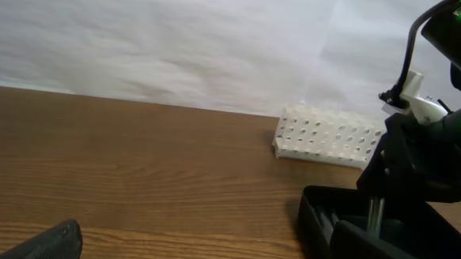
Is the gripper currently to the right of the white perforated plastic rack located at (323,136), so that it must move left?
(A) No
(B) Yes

A

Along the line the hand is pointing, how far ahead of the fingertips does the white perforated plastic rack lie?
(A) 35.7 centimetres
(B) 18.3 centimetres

A

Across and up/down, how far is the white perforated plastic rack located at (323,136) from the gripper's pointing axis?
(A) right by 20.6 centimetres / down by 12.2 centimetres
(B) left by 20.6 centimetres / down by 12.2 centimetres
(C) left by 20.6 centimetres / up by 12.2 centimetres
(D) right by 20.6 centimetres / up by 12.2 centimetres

A

